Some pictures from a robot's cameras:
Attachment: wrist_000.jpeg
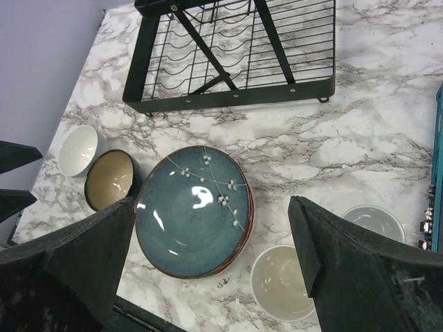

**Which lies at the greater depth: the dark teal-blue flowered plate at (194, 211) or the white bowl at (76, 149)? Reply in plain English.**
the white bowl

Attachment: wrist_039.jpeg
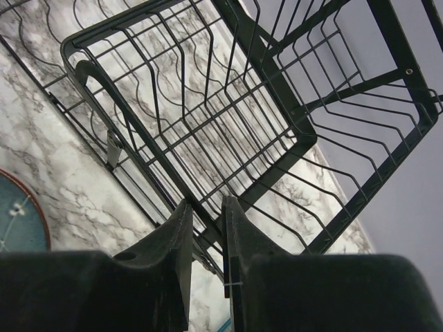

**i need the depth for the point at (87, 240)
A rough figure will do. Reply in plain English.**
Roughly 36 centimeters from the viewpoint.

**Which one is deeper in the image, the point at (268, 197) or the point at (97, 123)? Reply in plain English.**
Farther: the point at (268, 197)

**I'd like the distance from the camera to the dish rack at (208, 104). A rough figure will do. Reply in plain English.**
Its depth is about 44 centimeters.

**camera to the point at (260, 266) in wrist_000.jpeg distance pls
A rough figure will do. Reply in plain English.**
Roughly 32 centimeters.

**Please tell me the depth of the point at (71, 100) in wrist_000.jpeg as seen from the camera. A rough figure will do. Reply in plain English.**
The point at (71, 100) in wrist_000.jpeg sits about 75 centimeters away.

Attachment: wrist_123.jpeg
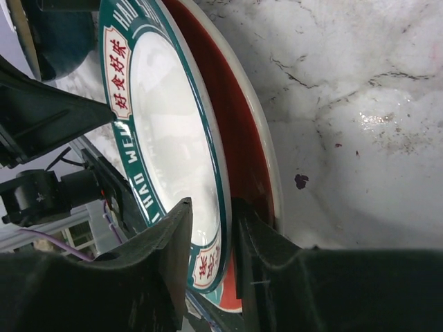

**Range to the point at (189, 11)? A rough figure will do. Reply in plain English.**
The camera is 11 centimeters from the point at (189, 11).

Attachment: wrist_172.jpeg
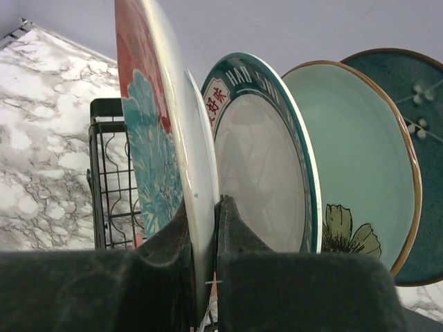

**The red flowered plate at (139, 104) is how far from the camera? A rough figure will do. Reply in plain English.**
It's roughly 23 centimeters from the lens.

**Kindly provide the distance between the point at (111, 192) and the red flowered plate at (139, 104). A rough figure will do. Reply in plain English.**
30 centimeters or so.

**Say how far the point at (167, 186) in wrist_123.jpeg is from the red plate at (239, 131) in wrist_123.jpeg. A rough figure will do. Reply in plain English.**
Around 13 centimeters.

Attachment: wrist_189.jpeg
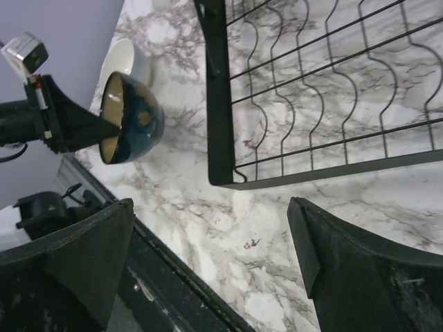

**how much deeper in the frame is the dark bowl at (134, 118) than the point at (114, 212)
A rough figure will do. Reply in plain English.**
20 centimeters behind.

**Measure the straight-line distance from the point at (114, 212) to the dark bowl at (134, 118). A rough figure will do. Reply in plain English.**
About 22 centimeters, straight-line.

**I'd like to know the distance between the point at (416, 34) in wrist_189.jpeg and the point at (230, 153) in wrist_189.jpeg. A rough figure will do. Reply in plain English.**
Just about 23 centimeters.

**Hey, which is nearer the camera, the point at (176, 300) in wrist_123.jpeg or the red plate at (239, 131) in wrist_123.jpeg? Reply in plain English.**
The point at (176, 300) in wrist_123.jpeg, I think.

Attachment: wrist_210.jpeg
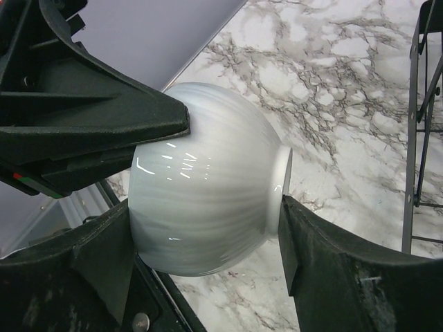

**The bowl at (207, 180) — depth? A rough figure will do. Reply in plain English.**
Looks like 12 centimeters.

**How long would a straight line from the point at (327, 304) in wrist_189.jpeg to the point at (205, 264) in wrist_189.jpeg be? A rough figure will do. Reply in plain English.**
Around 32 centimeters, point to point.

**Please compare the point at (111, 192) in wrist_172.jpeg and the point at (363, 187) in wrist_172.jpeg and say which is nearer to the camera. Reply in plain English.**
The point at (363, 187) in wrist_172.jpeg, I think.

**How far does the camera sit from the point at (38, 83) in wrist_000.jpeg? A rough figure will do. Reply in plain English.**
Maybe 73 centimeters.

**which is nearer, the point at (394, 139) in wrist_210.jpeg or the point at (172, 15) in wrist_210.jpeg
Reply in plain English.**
Should be the point at (394, 139) in wrist_210.jpeg.

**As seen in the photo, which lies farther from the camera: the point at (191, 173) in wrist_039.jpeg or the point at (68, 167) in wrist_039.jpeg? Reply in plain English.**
The point at (191, 173) in wrist_039.jpeg is further.

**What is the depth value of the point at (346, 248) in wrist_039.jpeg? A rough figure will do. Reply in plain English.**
55 centimeters, roughly.

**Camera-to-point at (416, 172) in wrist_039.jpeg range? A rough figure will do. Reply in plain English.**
41 centimeters.

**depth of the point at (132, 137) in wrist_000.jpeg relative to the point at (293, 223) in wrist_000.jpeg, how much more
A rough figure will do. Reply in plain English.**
The gap is 47 centimeters.

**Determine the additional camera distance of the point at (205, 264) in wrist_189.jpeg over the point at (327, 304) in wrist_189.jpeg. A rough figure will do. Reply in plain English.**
About 30 centimeters further away.

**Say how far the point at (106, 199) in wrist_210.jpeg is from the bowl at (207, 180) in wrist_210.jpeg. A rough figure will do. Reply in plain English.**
That's roughly 47 centimeters.

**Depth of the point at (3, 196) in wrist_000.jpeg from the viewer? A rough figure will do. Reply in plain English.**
25 centimeters, roughly.

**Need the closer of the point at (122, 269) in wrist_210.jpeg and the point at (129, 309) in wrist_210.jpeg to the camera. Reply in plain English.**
Pretty sure it's the point at (122, 269) in wrist_210.jpeg.

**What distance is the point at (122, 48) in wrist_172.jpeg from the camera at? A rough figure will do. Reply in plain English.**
The depth is 20 centimeters.

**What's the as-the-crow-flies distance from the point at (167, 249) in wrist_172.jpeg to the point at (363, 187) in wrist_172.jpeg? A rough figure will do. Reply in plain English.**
Approximately 16 centimeters.

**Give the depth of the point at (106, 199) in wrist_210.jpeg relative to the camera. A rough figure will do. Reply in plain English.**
About 52 centimeters from the camera.

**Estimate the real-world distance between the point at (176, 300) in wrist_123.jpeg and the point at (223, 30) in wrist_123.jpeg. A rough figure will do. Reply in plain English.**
Straight line: 14 centimeters.

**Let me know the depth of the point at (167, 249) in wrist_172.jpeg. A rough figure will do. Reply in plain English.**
Looks like 8 centimeters.

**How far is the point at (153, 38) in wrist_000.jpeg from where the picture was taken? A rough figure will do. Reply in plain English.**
65 centimeters, roughly.

